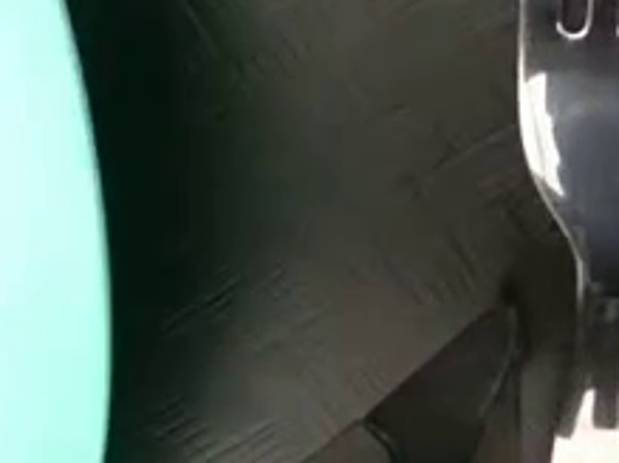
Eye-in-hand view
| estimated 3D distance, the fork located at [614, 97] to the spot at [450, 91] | 1.9 centimeters |
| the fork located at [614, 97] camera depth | 8.7 centimeters |
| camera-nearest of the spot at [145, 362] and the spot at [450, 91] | the spot at [450, 91] |
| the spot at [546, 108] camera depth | 8.9 centimeters |
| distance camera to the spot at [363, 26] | 9.8 centimeters |
